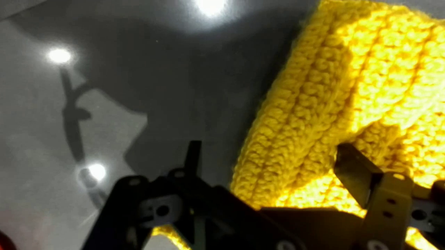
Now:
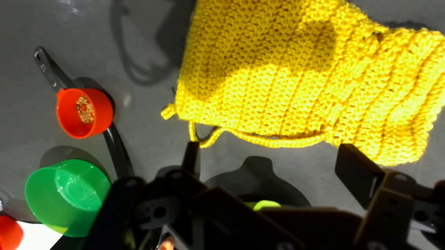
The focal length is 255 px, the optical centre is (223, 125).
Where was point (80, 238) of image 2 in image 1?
out of view
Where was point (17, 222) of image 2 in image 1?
out of view
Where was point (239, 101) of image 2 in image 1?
hidden
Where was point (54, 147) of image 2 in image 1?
out of view
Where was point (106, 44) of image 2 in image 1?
out of view
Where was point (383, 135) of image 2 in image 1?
out of view
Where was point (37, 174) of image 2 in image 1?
out of view
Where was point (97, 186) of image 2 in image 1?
out of view
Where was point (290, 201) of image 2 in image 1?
out of view
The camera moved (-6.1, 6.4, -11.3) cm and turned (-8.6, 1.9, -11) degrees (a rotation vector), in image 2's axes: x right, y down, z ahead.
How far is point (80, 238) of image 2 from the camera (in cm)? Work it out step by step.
Same point in image 1: out of view, so can't triangulate
Depth by eye: about 37.9 cm
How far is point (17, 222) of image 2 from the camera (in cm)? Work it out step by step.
Same point in image 1: out of view, so can't triangulate
Depth by eye: about 45.8 cm
